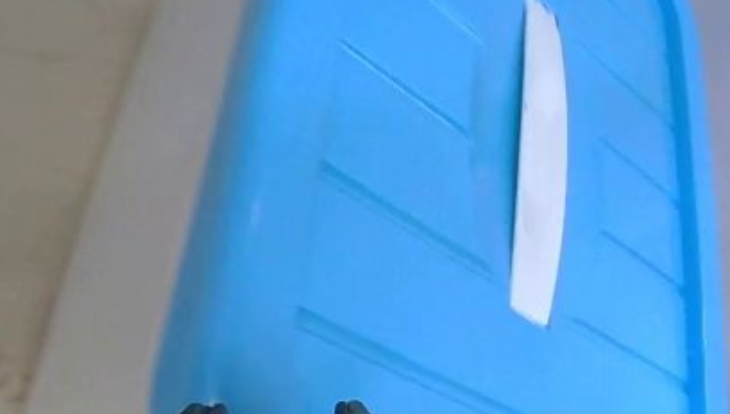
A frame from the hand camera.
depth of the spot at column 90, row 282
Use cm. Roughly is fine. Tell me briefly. The camera is 34cm from the spot at column 90, row 282.
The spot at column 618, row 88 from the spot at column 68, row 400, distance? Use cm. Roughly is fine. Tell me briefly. Straight line: 27cm.
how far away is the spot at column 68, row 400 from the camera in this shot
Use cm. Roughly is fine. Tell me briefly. The spot at column 68, row 400 sits about 31cm away.
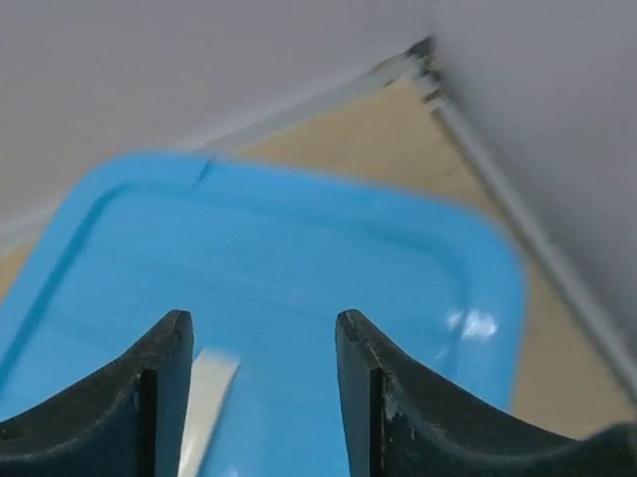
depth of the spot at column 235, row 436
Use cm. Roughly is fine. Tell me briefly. The camera is 23cm from the spot at column 235, row 436.
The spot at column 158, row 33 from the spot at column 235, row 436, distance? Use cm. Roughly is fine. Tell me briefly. Straight line: 33cm.
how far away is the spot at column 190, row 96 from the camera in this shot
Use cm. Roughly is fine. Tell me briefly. The spot at column 190, row 96 sits about 51cm away.
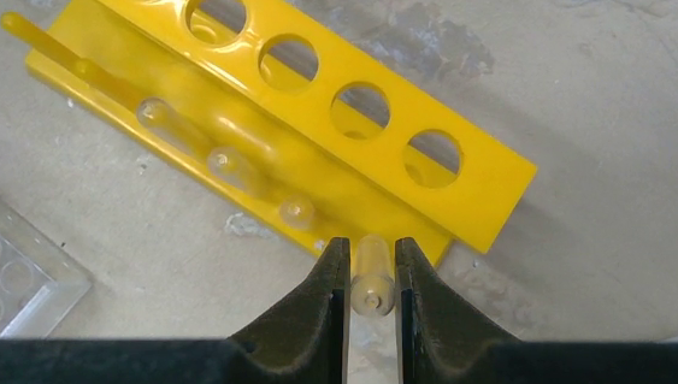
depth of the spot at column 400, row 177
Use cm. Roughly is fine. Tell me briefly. The camera is 19cm from the spot at column 400, row 177.
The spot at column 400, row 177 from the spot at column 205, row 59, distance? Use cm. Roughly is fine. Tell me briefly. Straight line: 8cm.
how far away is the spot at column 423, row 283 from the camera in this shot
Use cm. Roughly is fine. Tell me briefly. The spot at column 423, row 283 sits about 10cm away.
